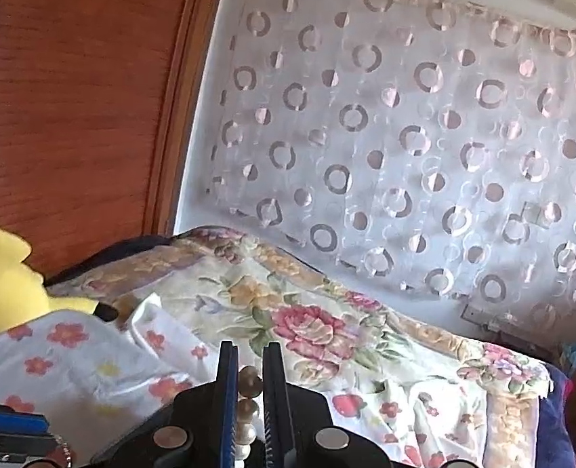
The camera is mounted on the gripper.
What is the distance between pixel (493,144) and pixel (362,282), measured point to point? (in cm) 98.5 centimeters.
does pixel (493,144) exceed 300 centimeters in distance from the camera No.
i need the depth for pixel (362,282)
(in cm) 218.7 centimeters.
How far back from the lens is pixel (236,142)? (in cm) 229.0 centimeters.
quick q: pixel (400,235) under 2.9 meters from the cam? Yes.
